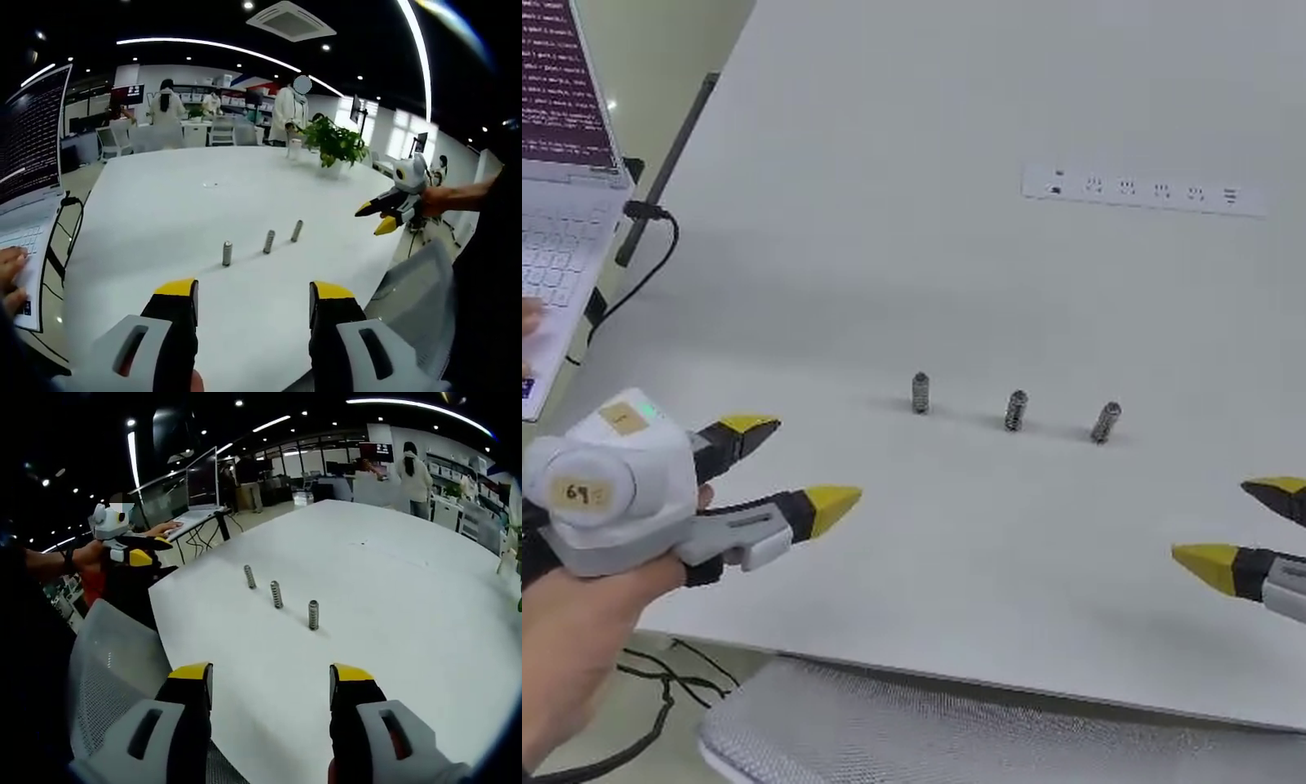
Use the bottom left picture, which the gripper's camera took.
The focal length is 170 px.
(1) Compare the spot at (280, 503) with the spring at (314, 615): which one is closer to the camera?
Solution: The spring at (314, 615) is closer to the camera.
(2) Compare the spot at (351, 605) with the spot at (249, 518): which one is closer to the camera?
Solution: The spot at (351, 605) is closer to the camera.
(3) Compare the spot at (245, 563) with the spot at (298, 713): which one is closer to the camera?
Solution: The spot at (298, 713) is closer to the camera.
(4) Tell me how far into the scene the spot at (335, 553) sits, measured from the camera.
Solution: About 44.6 centimetres from the camera.
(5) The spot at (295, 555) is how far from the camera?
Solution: That's 47.8 centimetres.
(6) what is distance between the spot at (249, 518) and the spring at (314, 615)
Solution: I get 407.2 centimetres.
